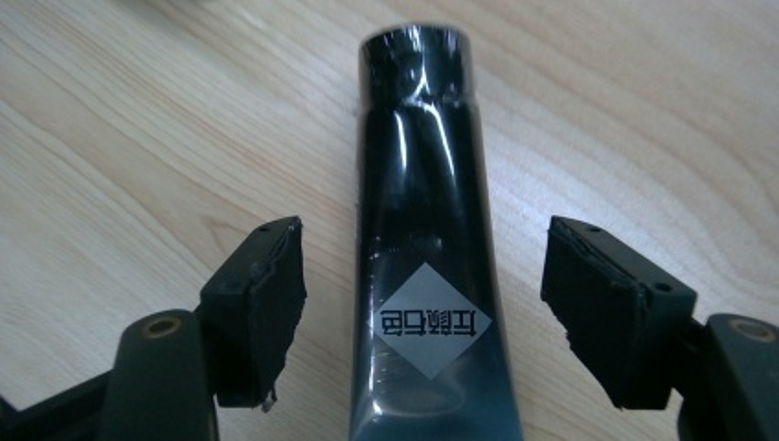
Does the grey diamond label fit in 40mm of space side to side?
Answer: yep
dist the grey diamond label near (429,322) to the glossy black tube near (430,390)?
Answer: I'd say 20mm.
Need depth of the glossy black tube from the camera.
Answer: Somewhere near 118mm.
